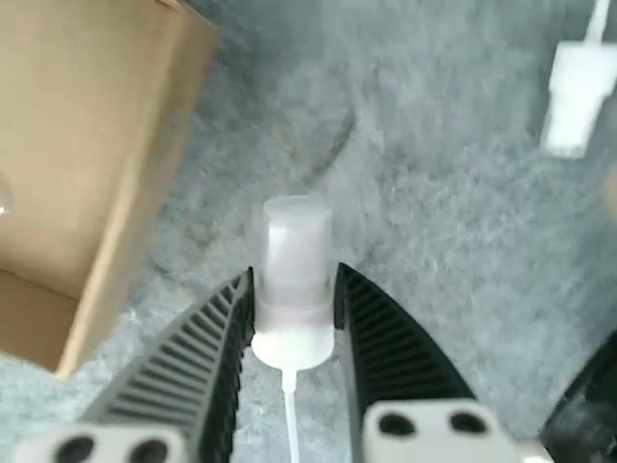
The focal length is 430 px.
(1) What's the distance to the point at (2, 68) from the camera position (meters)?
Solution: 0.173 m.
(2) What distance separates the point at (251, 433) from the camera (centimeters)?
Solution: 25.6 cm.
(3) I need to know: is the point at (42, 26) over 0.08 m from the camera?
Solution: Yes.
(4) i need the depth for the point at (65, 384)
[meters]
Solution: 0.247 m.
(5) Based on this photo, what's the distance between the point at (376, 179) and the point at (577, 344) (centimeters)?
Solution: 13.6 cm.
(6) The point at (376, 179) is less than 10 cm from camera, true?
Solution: No.
